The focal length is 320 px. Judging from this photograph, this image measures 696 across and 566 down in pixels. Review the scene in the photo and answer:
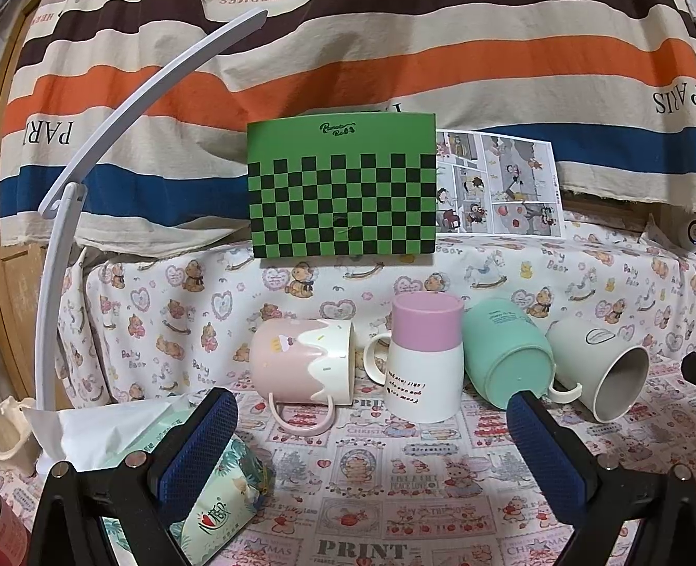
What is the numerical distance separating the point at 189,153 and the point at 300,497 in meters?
0.365

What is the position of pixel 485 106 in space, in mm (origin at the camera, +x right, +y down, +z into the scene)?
(195, -261, 385)

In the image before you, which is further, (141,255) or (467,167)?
(467,167)

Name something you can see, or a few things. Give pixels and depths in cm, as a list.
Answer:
- tissue pack (215, 503): 14.9 cm
- grey-white mug (603, 373): 20.3 cm
- green checkered box (343, 188): 27.9 cm
- mint cup (507, 355): 24.3 cm

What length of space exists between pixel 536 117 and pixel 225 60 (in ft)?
1.481

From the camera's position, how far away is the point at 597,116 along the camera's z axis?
0.307m

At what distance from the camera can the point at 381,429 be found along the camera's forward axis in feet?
0.865

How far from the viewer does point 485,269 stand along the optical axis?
12.22 inches

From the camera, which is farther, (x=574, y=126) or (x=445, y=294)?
(x=574, y=126)

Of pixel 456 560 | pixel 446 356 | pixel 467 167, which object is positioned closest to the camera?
pixel 456 560

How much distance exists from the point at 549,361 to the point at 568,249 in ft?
0.497

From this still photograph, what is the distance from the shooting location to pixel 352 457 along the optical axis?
23.0cm

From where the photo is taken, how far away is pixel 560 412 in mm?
249

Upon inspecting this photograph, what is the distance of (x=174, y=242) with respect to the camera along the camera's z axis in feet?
1.134

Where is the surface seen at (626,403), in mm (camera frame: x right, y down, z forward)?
(287, 122, 219)

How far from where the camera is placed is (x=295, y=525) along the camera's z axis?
0.535 ft

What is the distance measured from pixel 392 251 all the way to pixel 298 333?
0.114 m

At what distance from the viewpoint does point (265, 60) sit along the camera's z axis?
0.301 m
